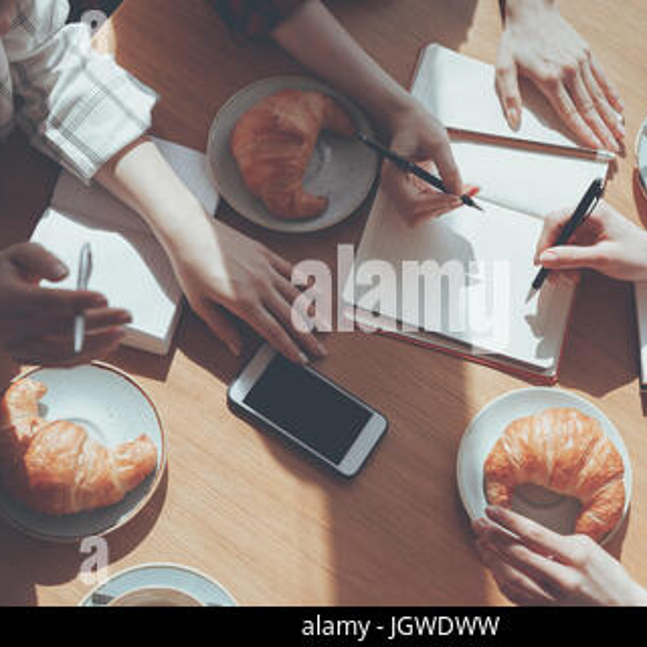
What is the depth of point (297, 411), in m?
0.836
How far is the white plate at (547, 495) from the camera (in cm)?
83.9
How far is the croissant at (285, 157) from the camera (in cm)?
86.2
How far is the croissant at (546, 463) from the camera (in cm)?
80.1
